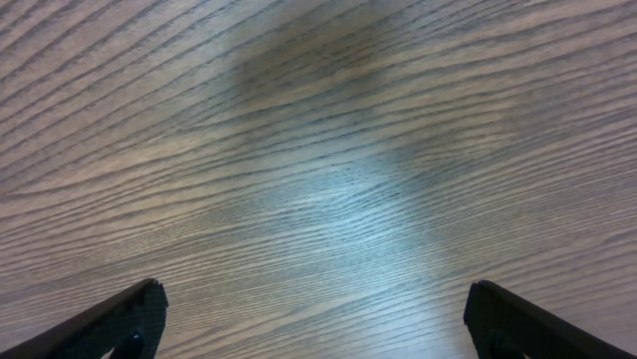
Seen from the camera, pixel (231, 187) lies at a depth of 0.206 metres.
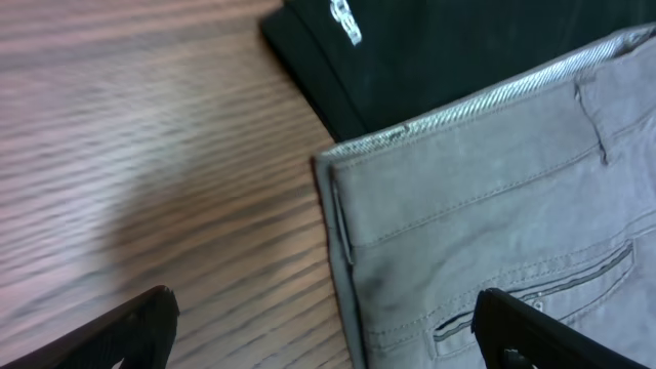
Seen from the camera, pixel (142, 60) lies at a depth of 0.141 metres.
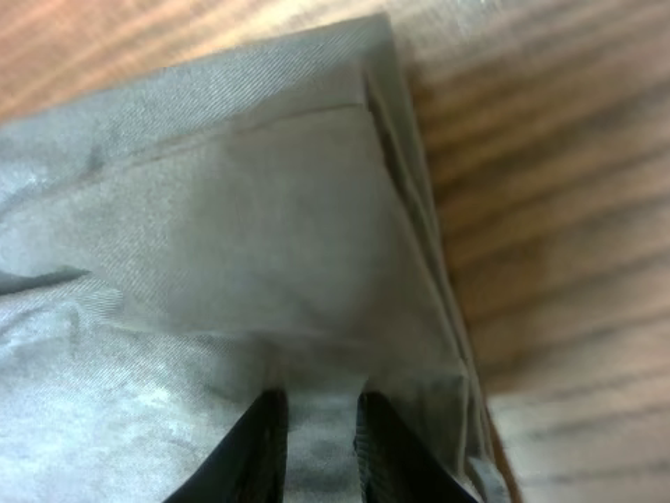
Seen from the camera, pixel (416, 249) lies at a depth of 0.087 metres.
